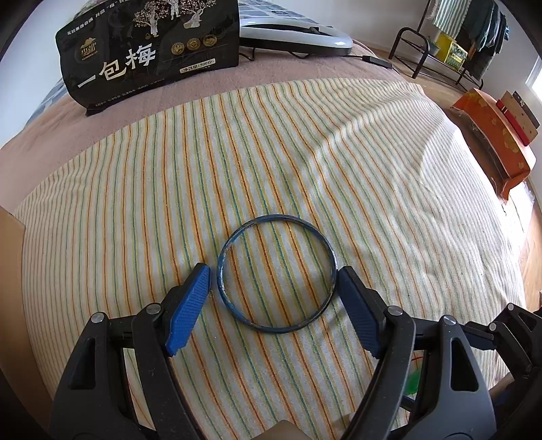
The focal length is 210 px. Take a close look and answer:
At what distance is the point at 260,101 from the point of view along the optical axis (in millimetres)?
180

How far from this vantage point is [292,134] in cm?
16.2

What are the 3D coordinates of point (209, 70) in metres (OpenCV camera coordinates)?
(-0.081, -0.185, 0.217)

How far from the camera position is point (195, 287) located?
0.090 metres

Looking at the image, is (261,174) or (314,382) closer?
(314,382)

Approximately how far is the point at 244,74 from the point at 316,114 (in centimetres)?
11.4

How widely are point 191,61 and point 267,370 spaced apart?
0.307 m

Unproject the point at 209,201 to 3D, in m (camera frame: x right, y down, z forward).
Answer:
(-0.041, -0.008, 0.132)

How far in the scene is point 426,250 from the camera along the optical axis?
0.129 meters

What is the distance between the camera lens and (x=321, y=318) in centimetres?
10.6

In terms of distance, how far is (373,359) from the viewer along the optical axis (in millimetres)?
96

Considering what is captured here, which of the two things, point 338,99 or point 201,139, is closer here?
point 201,139

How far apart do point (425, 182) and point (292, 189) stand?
133 mm

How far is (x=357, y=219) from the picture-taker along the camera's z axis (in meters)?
0.134

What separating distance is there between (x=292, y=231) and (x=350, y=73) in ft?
0.865

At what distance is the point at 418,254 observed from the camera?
12.7cm

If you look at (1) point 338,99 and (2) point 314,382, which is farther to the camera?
(1) point 338,99

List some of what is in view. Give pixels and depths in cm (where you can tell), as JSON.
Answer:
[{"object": "orange box", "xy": [497, 141]}, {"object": "blue bangle", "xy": [276, 273]}, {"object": "black snack bag", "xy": [149, 51]}, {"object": "striped cloth", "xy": [304, 151], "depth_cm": 15.4}]
